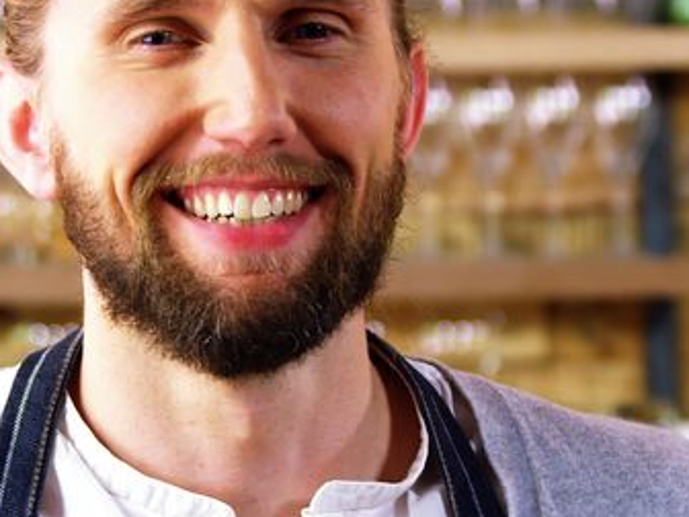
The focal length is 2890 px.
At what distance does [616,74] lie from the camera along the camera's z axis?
4.08m

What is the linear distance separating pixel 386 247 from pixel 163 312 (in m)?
0.13

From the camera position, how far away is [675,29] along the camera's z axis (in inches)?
154

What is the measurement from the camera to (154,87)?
5.15 feet

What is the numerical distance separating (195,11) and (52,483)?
0.94 ft

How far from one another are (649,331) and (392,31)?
2433 millimetres

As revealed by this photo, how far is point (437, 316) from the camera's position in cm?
404

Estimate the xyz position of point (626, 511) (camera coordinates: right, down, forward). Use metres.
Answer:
(0.16, 0.15, 1.69)

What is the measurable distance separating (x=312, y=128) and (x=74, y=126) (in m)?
0.14

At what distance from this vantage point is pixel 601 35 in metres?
3.92

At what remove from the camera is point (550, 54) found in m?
3.91

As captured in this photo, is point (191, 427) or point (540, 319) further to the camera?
point (540, 319)

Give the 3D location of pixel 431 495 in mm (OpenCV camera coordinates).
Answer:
(51, 139, 1694)

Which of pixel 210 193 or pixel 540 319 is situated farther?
pixel 540 319

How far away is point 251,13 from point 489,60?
232 cm

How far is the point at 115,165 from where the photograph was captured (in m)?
1.58

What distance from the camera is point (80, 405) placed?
168 cm

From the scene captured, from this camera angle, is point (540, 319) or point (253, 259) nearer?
point (253, 259)

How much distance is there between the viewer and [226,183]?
5.09 feet

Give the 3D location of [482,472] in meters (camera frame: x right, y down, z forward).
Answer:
(0.08, 0.13, 1.71)

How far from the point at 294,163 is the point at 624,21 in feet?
8.13
